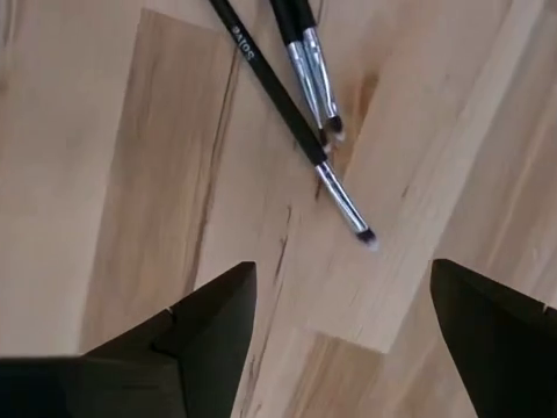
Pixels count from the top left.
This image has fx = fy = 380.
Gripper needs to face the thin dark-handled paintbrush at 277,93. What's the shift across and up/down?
24 mm to the left and 48 mm up
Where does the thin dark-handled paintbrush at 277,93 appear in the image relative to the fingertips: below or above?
above
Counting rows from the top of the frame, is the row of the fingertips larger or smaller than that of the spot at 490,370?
smaller
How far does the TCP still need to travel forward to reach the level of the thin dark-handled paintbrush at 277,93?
approximately 46 mm
